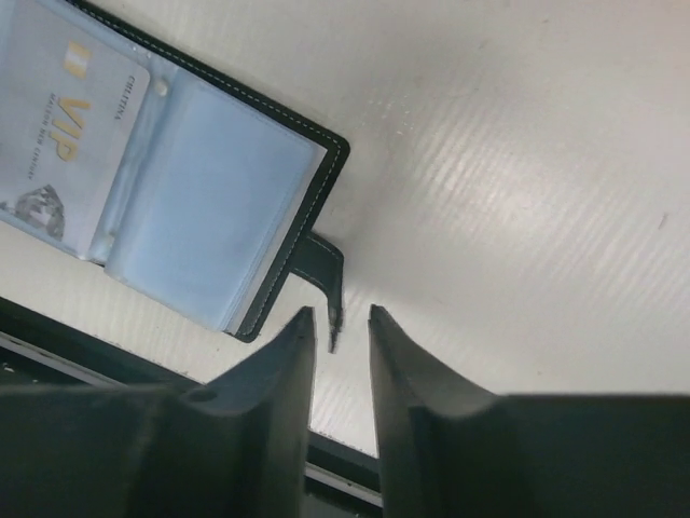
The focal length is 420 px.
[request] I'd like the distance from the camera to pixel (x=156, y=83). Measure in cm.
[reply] Roughly 16.0 cm from the viewpoint.
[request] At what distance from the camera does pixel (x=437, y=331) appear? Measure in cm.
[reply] It's 19.6 cm away.
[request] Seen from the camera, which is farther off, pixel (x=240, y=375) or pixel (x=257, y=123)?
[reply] The more distant is pixel (x=257, y=123).
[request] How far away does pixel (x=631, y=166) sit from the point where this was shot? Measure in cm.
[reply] Maybe 16.7 cm.
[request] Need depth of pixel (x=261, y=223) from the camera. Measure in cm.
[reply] Estimated at 17.4 cm.
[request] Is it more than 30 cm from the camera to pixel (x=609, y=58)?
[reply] No.
